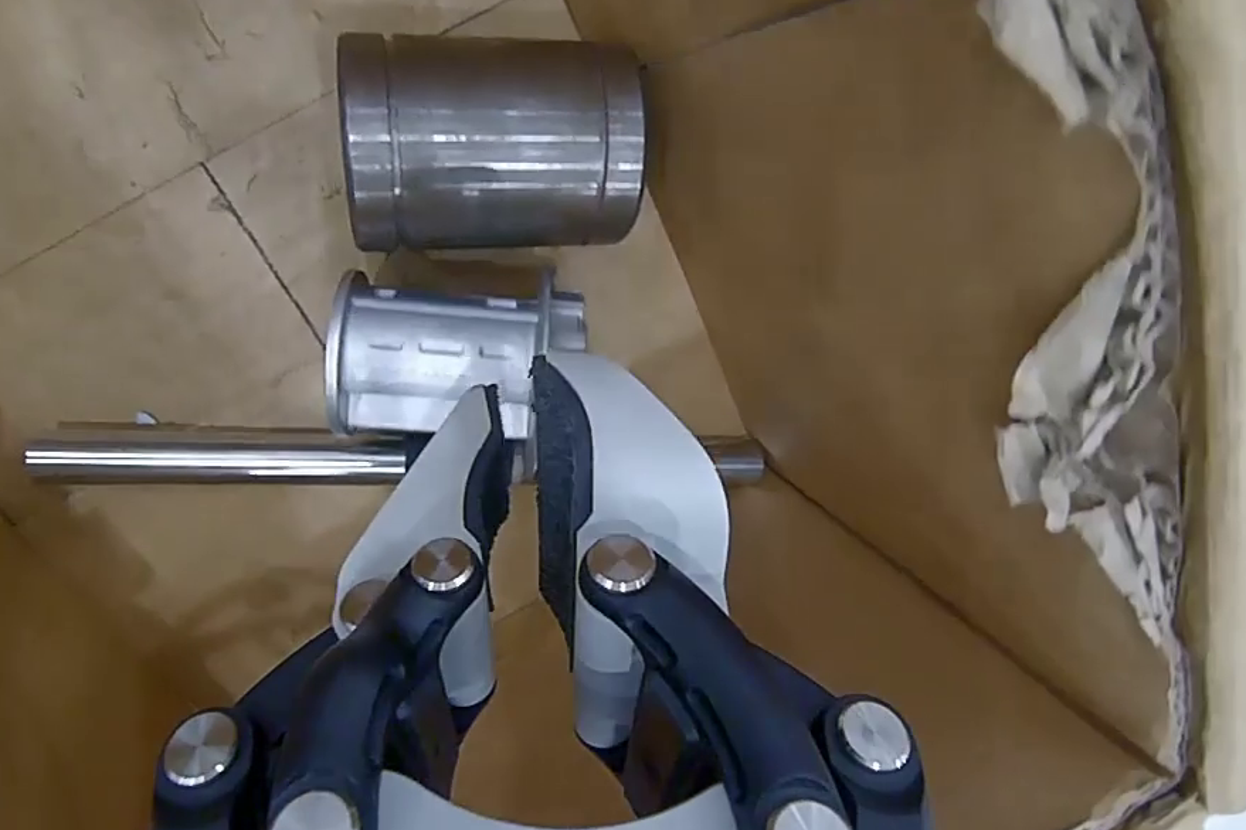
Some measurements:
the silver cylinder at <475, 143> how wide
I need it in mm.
It measures about 48 millimeters.
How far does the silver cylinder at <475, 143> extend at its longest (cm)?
around 6.8 centimeters
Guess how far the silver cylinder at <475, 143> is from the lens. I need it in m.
About 0.152 meters.
